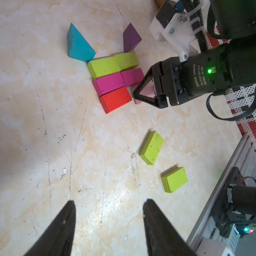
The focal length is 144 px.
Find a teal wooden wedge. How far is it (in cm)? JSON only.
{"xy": [79, 44], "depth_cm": 23.1}
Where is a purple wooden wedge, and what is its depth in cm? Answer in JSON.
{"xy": [131, 38], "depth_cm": 30.4}
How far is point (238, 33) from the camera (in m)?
0.139
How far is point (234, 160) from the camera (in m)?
0.461
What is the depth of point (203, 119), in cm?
42.4
